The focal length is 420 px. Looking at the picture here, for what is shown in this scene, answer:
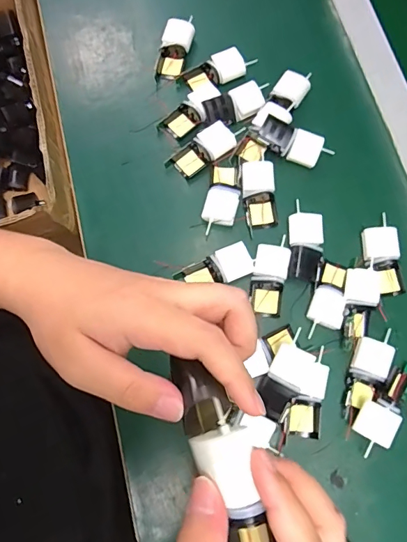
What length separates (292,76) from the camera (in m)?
0.523

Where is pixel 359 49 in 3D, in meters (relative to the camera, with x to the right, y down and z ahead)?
(0.209, -0.296, 0.561)

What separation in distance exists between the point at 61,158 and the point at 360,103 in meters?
0.379

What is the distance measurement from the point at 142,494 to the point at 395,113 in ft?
1.778

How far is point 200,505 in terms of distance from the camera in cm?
20.6

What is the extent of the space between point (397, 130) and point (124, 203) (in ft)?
1.160

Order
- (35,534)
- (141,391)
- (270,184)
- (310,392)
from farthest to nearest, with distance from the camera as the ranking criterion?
(270,184) → (310,392) → (35,534) → (141,391)

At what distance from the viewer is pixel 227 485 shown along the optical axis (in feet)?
0.687

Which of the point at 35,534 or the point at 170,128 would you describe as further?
the point at 170,128

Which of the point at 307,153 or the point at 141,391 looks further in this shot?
the point at 307,153

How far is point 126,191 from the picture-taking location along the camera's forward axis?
50.2cm

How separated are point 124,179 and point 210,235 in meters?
0.123

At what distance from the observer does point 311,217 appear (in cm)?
47.3

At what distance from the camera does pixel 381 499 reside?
0.423 metres

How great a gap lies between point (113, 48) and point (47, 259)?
0.407 m

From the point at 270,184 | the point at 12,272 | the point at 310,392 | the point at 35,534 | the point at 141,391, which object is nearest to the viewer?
the point at 141,391

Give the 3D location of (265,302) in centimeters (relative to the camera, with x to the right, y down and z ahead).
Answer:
(6.9, 3.5, 46.7)

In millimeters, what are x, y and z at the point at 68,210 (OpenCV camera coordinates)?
(-154, -70, 481)

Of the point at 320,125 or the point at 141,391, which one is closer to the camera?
the point at 141,391

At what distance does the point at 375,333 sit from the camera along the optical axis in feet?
1.483

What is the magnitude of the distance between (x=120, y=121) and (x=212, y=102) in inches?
4.58

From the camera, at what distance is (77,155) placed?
0.528 m

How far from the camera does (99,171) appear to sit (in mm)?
507
